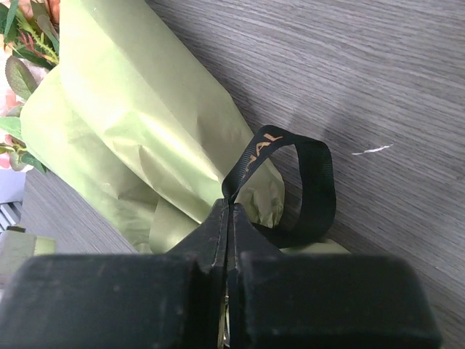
Q: Straight-line distance, gripper fingertips to the bouquet at pixel (30, 22)? Answer in mm. Just the number.
A: 272
